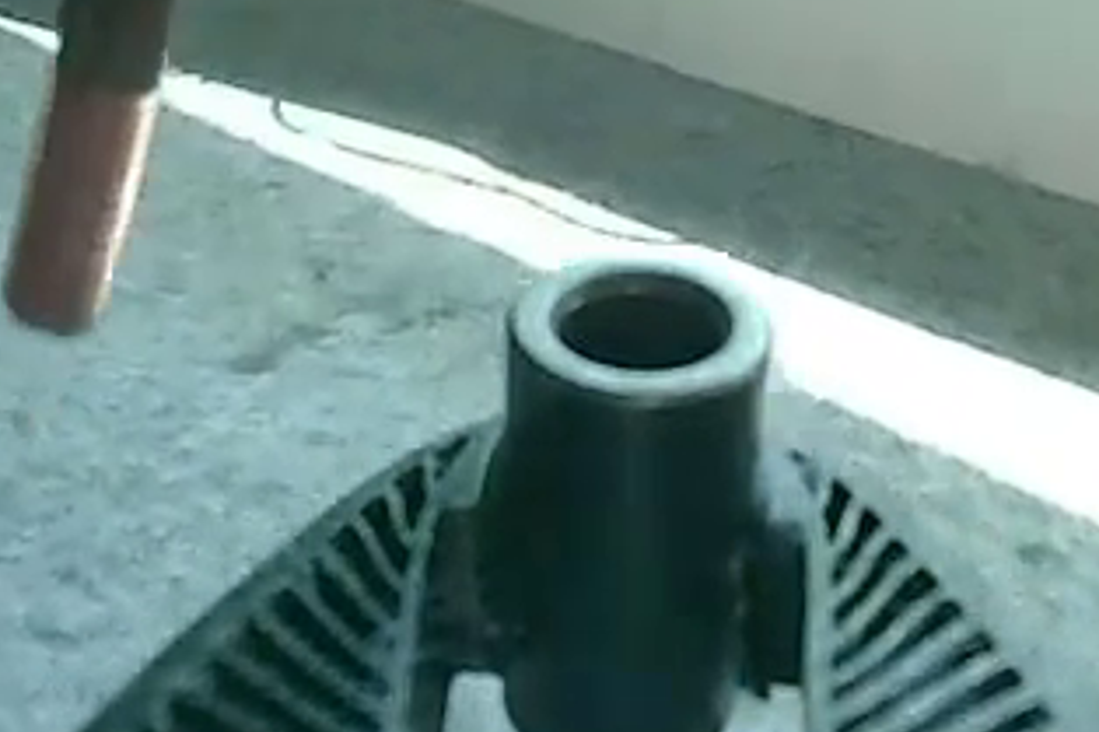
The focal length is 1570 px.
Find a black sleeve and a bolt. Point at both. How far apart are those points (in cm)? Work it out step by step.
Black sleeve: pixel (638, 502), depth ≈ 10.1 cm
Bolt: pixel (113, 29), depth ≈ 13.5 cm
Offset in the image plane ≈ 5.7 cm
Depth offset = 13.5 - 10.1 = 3.4 cm
Total distance = sqrt(offset in the image plane^2 + depth offset^2) = sqrt(5.7^2 + 3.4^2) = 6.6 cm
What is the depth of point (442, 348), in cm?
39.7
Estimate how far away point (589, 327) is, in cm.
10.9
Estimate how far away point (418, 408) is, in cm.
37.4
